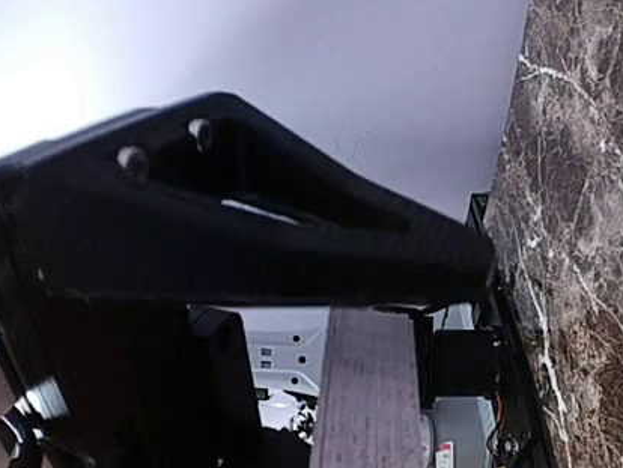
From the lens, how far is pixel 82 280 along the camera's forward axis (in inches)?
3.14

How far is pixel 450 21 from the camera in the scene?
454 millimetres

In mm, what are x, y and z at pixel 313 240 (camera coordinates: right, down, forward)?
(0, 1, 84)

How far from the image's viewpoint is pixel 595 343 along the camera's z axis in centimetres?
28.0

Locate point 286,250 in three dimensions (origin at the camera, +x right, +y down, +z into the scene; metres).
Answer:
(-0.004, 0.003, 0.083)

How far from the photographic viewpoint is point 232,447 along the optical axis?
0.463 feet

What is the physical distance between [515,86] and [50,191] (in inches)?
17.66

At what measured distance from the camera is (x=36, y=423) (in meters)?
0.101

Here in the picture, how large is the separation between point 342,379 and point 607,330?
0.797 feet

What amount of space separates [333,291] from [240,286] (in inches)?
0.61

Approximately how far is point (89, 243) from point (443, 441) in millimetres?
667

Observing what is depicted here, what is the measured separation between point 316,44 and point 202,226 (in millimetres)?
441

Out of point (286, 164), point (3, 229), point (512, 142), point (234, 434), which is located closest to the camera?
point (3, 229)

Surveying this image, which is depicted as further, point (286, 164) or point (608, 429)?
point (608, 429)

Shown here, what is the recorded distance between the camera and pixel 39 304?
0.085m

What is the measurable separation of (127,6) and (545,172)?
42.2cm

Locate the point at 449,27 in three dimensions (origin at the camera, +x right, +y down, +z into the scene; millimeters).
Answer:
(129, -200, 459)

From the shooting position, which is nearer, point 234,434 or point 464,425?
point 234,434

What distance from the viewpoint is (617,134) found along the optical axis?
262 mm

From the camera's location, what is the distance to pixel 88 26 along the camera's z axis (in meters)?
0.478

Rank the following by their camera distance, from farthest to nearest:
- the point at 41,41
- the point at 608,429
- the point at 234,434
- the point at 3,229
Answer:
the point at 41,41
the point at 608,429
the point at 234,434
the point at 3,229

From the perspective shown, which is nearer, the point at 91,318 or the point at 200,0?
the point at 91,318

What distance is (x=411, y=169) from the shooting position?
0.564m
